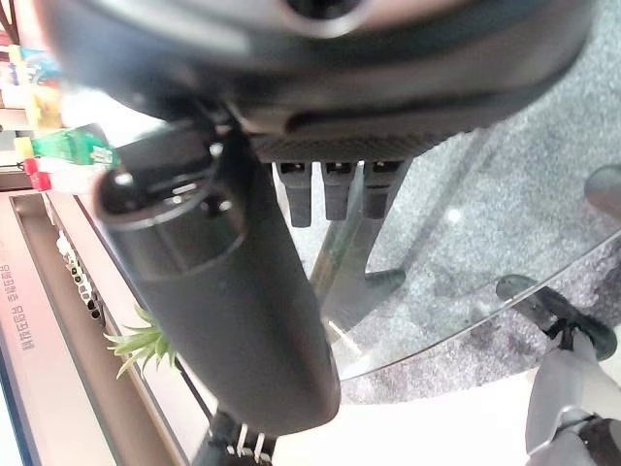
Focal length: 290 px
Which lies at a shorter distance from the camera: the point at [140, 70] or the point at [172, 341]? point at [140, 70]
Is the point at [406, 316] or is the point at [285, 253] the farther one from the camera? point at [406, 316]
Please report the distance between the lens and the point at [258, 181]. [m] 0.063
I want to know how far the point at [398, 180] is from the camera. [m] 0.114
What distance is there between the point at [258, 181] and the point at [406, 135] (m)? 0.033
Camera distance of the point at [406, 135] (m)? 0.063
